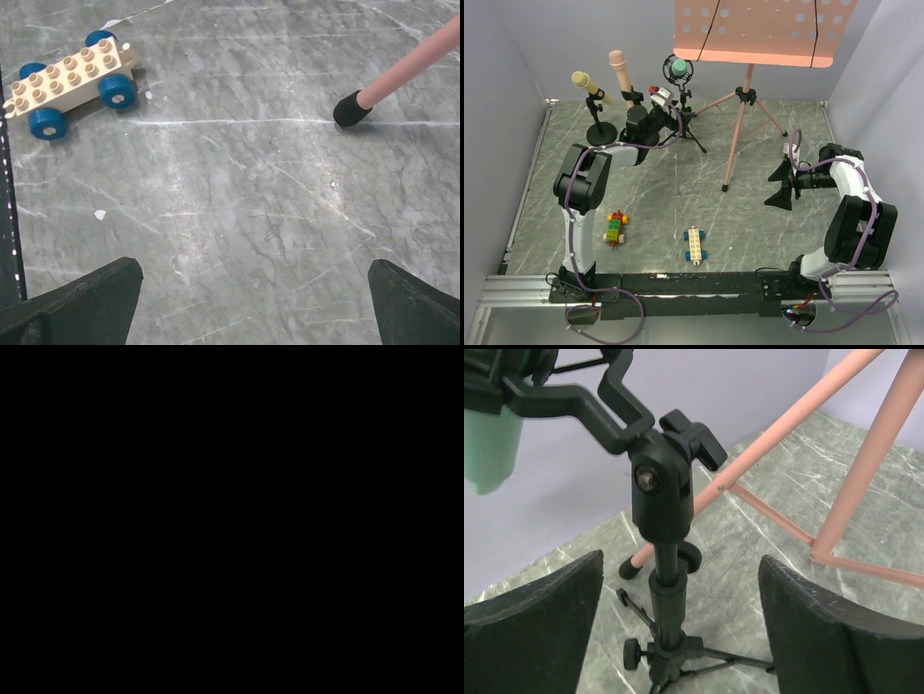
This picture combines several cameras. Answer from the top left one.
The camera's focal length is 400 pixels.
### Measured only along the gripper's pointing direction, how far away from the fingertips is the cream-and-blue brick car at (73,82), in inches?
Estimated 8.0 inches.

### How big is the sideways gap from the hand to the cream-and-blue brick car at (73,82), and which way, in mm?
146 millimeters left to line up with the cream-and-blue brick car at (73,82).

